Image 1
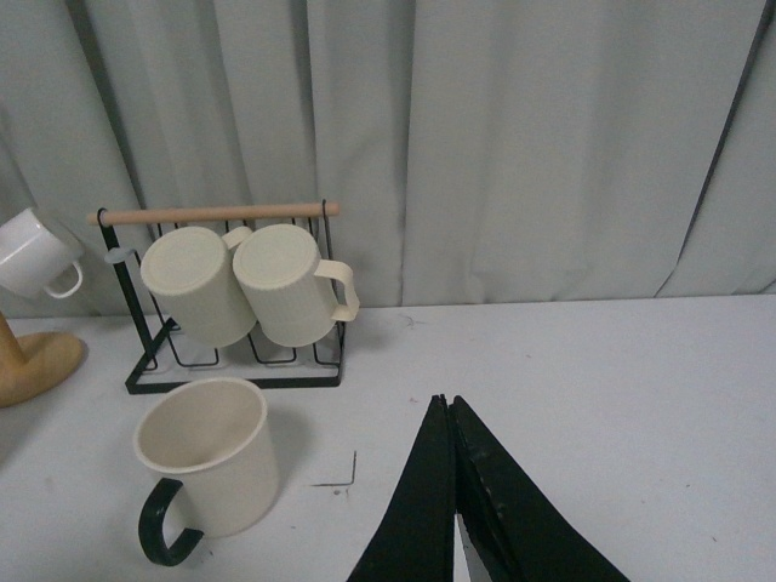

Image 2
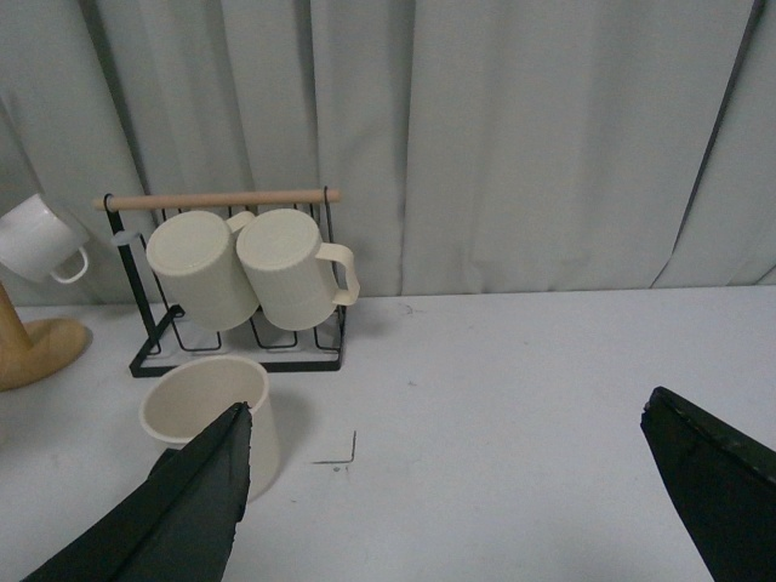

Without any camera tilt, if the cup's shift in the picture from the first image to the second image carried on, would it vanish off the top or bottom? top
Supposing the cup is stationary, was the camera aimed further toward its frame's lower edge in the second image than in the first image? yes
